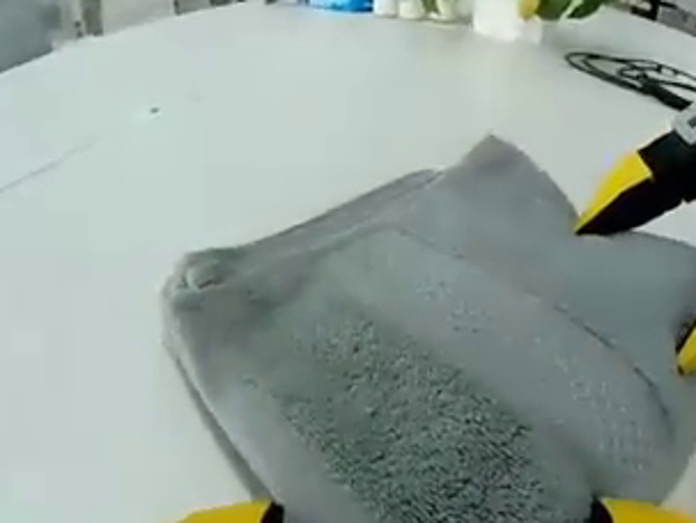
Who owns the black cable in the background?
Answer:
The photo can't show that.
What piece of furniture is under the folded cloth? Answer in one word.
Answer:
Table
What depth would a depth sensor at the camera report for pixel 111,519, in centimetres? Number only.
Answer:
13.6
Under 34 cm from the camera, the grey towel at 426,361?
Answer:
Yep.
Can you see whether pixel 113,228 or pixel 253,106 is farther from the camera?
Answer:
pixel 253,106
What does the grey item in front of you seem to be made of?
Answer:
Soft, fluffy fabric
